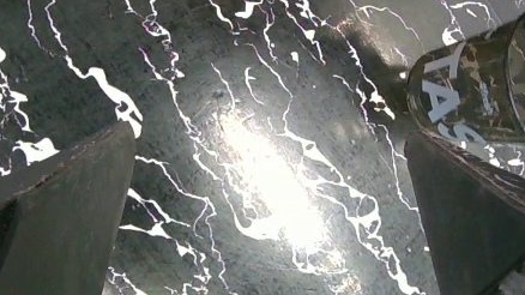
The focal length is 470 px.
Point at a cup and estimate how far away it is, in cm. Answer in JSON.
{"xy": [495, 86], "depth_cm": 25.8}
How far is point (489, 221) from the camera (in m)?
0.094
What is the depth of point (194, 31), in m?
0.321
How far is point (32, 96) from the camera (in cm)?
28.4
